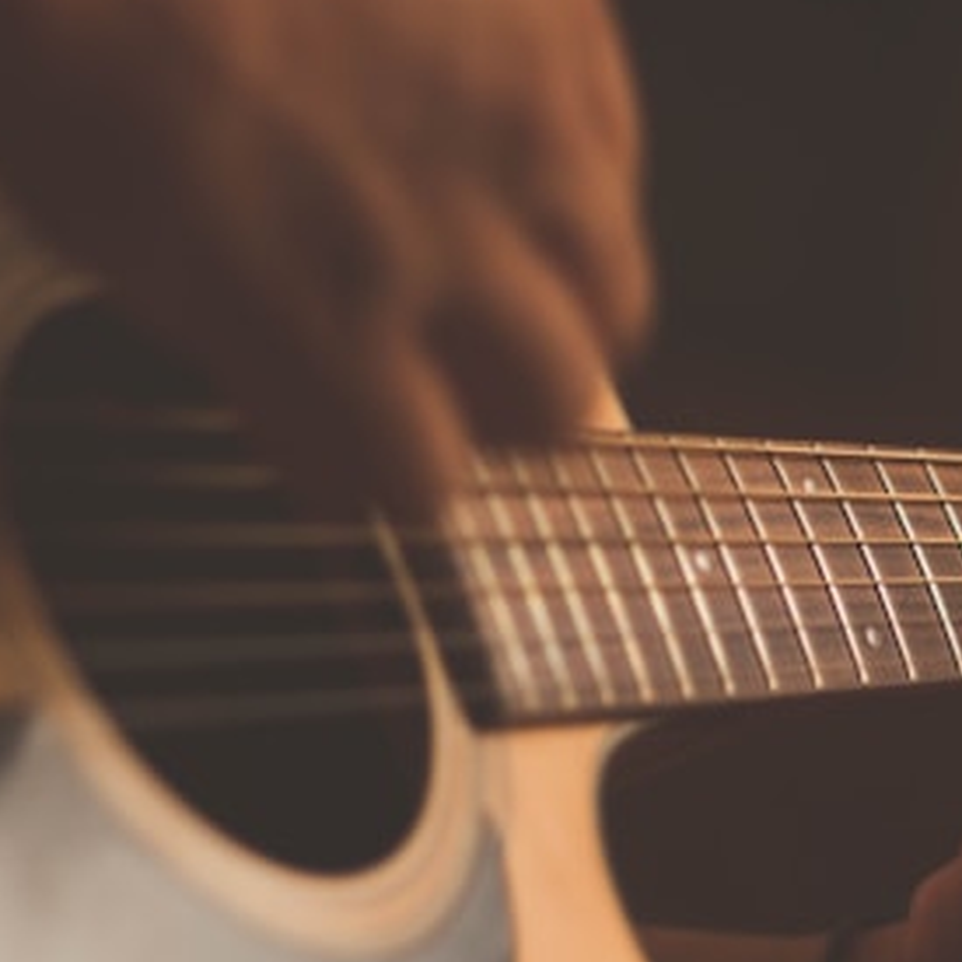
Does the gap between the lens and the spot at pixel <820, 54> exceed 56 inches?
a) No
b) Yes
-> a
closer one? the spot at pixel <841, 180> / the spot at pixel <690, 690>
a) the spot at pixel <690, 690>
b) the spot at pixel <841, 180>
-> a
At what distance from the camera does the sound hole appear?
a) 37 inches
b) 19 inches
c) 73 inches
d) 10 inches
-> b
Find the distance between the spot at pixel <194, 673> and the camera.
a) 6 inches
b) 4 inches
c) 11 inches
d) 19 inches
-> d
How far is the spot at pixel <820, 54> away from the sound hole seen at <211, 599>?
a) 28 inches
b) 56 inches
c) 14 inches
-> c
